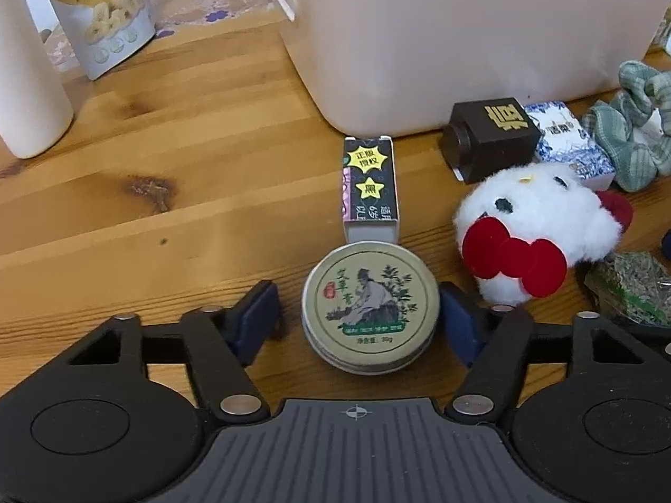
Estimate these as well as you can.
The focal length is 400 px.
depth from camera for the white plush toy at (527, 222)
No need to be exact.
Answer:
Depth: 14 cm.
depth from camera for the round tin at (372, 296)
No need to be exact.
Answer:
Depth: 14 cm.
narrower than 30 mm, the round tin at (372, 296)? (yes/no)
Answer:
No.
